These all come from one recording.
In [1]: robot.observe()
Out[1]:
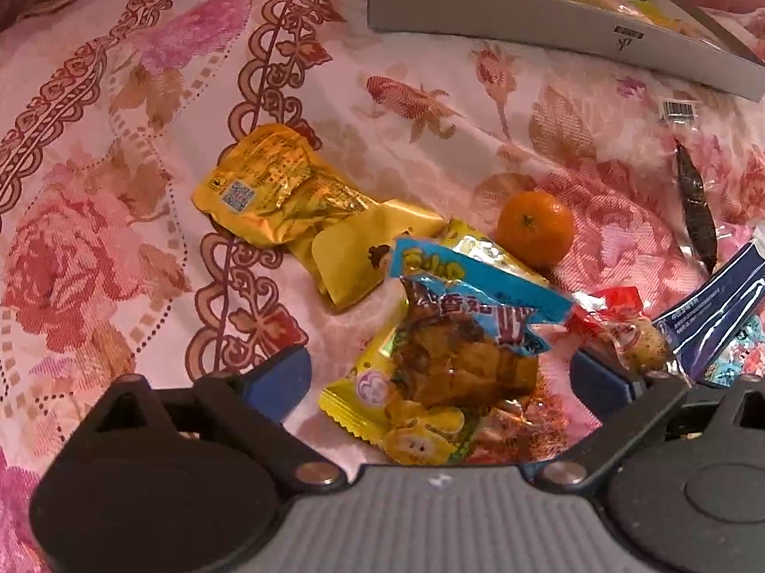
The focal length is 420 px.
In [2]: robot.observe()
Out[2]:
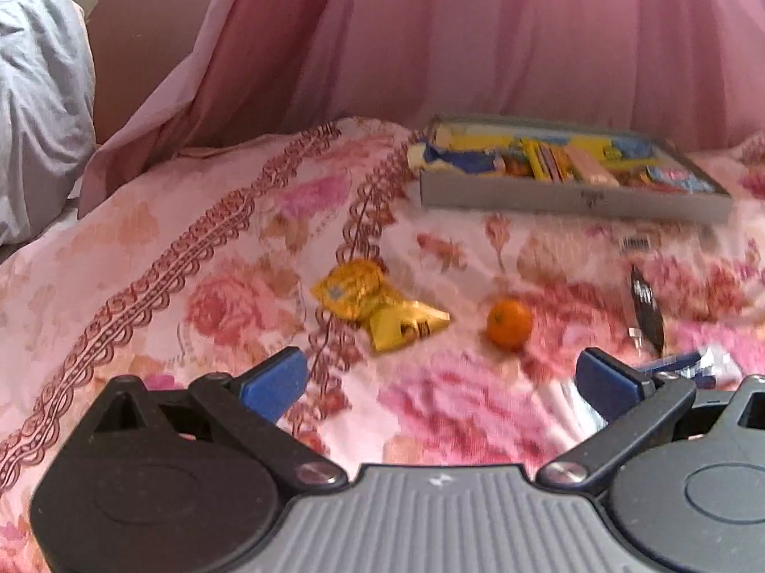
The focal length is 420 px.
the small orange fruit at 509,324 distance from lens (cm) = 31.2
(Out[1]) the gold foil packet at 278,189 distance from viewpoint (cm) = 17.9
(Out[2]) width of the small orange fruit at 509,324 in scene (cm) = 3.7
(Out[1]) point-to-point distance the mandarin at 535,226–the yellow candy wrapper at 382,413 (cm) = 10.7
